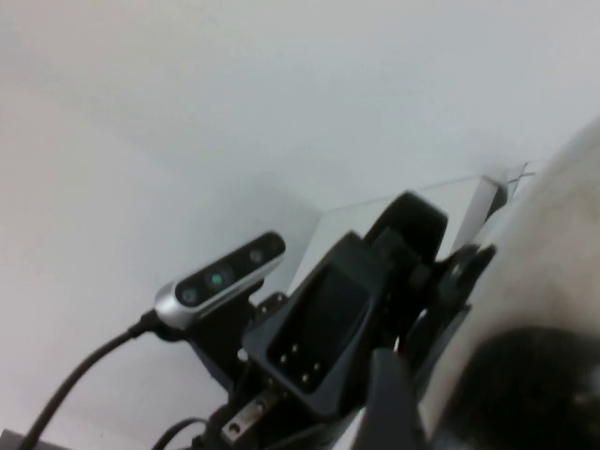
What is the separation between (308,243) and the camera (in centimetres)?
103.1

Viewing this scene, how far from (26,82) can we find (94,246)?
0.260 meters

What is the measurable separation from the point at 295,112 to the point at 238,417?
60.2 cm

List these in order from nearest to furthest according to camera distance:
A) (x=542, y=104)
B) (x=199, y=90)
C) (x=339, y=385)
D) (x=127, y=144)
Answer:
(x=339, y=385)
(x=542, y=104)
(x=199, y=90)
(x=127, y=144)

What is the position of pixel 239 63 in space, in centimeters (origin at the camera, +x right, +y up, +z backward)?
(-7.5, 22.2, -72.9)

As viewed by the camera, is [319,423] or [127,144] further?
[127,144]

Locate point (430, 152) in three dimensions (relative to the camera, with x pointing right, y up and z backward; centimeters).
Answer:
(16.9, 10.8, -72.9)

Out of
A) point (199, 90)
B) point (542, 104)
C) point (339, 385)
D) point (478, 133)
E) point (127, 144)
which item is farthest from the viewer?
point (127, 144)

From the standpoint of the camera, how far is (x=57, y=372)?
3.002 ft

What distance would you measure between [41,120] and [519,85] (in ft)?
2.200

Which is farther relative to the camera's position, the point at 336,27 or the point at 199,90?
the point at 199,90

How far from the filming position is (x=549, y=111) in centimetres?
54.8

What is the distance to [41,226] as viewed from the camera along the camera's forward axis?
875 millimetres

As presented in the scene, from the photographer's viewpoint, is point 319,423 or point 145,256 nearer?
point 319,423

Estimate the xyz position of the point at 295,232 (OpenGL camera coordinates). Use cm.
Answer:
(-0.4, 0.9, -100.8)

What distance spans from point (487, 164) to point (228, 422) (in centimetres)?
57.3

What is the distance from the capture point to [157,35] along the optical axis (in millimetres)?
746

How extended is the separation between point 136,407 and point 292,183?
0.459 metres

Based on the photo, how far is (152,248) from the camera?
3.096 ft

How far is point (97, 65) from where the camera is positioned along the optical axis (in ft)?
2.648

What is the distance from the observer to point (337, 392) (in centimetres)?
19.5

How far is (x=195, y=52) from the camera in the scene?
2.450 ft
